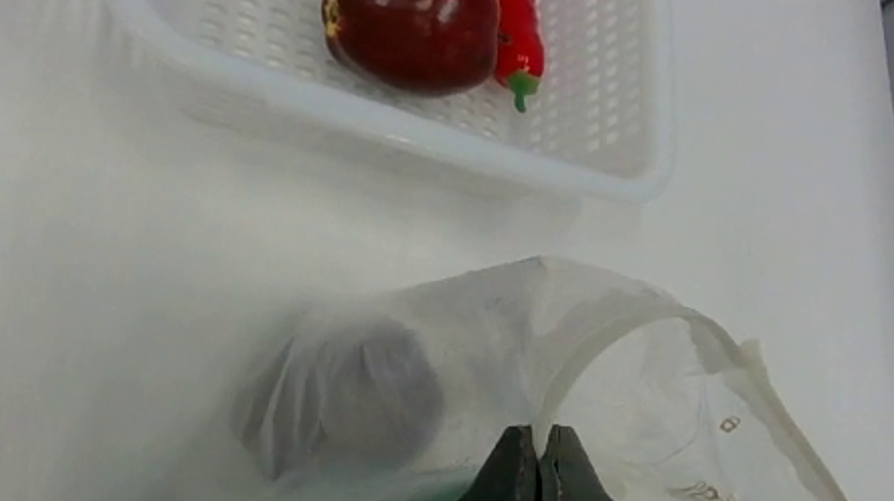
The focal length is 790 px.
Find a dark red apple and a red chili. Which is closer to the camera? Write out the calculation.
Dark red apple: pixel (409, 7), depth ≈ 37.0 cm
Red chili: pixel (520, 53), depth ≈ 44.8 cm
Comparison: 37.0 < 44.8
Answer: dark red apple
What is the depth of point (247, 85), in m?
0.29
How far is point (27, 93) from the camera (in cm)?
33.6
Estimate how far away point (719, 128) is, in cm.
59.6
